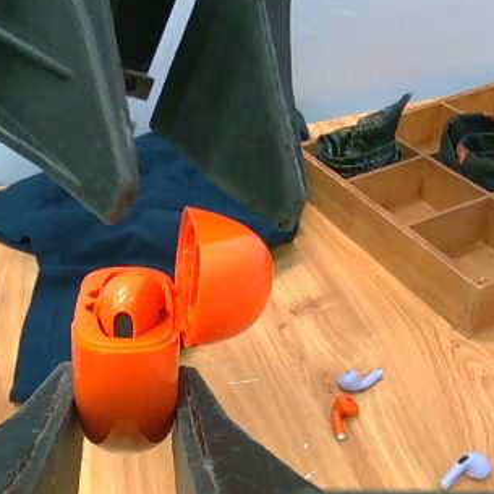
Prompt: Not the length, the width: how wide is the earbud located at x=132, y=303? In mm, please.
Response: 12 mm

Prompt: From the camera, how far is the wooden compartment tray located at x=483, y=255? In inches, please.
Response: 20.7 in

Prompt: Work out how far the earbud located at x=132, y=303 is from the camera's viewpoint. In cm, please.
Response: 11.3 cm

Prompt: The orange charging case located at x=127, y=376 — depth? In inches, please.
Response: 4.4 in

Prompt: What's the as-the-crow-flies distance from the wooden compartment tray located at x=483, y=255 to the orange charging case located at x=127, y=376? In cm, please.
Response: 50.3 cm

